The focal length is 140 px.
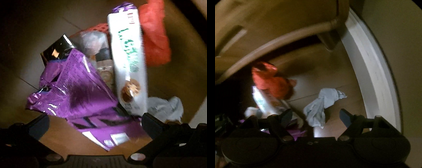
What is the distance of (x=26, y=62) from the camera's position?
0.759 ft

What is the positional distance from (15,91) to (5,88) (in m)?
0.024

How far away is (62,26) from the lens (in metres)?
0.223

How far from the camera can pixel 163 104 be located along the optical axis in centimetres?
26.8

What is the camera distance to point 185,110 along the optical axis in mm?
309

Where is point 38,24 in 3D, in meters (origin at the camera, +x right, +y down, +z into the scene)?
(-0.111, -0.103, 0.213)

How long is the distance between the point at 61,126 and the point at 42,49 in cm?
16.0

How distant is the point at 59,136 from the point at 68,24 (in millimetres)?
226

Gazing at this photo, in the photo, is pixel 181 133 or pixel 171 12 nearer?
pixel 181 133

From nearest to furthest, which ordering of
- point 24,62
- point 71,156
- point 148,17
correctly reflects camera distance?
point 71,156 → point 148,17 → point 24,62

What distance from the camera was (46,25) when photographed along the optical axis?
0.710 ft

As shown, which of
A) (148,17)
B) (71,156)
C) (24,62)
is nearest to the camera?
(71,156)

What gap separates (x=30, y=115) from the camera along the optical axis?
26.4 cm

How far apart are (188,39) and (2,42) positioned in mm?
375

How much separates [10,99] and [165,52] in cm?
30.3

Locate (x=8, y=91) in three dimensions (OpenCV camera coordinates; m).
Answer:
(-0.189, 0.017, 0.241)

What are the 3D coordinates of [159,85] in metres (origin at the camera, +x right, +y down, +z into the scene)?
(0.114, 0.004, 0.275)

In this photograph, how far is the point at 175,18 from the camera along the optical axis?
0.776ft

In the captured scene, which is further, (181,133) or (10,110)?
(10,110)

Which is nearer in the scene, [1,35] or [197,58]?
[1,35]

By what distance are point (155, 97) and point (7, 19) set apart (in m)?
0.324

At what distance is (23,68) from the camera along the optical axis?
0.767 ft

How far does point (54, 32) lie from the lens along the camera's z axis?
8.78 inches
